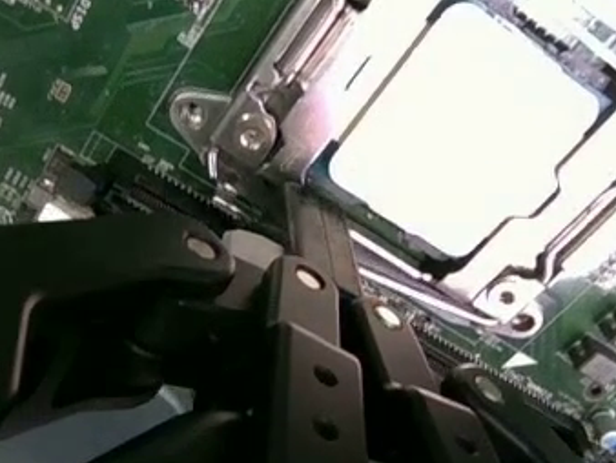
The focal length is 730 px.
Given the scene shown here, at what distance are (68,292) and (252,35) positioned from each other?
0.249ft

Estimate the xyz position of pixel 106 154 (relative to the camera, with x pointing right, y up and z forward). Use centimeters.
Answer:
(-4.4, 1.7, 15.7)

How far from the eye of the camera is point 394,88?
144 mm

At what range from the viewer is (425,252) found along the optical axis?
166mm

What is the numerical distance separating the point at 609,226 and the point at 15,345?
13.2 cm

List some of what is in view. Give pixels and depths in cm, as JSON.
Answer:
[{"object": "socket", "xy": [471, 117], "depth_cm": 14.7}]

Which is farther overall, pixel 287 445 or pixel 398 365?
pixel 398 365

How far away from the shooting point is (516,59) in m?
0.141

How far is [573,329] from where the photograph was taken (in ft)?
0.597

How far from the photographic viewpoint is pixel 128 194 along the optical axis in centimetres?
15.6

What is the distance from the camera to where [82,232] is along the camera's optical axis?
101 mm

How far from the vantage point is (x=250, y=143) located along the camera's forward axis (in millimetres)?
150

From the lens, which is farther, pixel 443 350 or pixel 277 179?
pixel 443 350

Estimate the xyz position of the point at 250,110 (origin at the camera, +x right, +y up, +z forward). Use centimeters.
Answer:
(-1.2, 2.4, 14.8)

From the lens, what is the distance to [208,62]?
148mm

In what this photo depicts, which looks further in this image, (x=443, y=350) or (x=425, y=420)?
(x=443, y=350)

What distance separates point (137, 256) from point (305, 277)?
0.100 feet

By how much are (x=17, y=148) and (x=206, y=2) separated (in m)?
0.053
